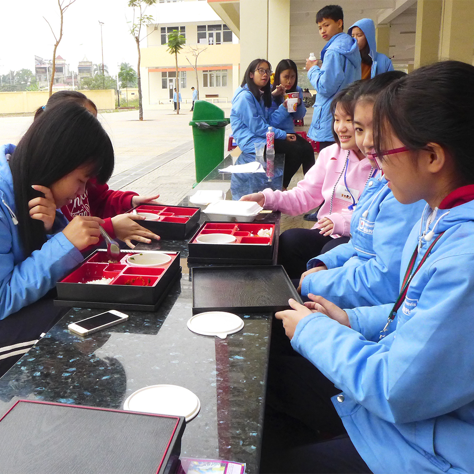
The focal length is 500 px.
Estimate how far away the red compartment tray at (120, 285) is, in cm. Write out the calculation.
Edge pixels: (58, 281), (169, 285)
True size ≈ 30.2 cm
Apparent size = sqrt((169 - 58)^2 + (285 - 281)^2) = 111 px
Depth = focal length * true size / apparent size = 500 * 30.2 / 111 = 136.0 cm
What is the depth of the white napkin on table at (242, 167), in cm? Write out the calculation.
Edge pixels: (219, 171), (264, 170)
True size ≈ 33.4 cm
Apparent size = sqrt((264 - 219)^2 + (171 - 170)^2) = 45 px
Depth = focal length * true size / apparent size = 500 * 33.4 / 45 = 371.1 cm
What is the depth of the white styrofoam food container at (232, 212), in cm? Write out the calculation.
Edge pixels: (202, 210), (259, 212)
True size ≈ 25.6 cm
Apparent size = sqrt((259 - 202)^2 + (212 - 210)^2) = 57 px
Depth = focal length * true size / apparent size = 500 * 25.6 / 57 = 224.6 cm
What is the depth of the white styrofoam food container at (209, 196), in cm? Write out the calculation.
Edge pixels: (189, 197), (224, 197)
True size ≈ 18.6 cm
Apparent size = 224 - 189 = 35 px
Depth = focal length * true size / apparent size = 500 * 18.6 / 35 = 265.7 cm
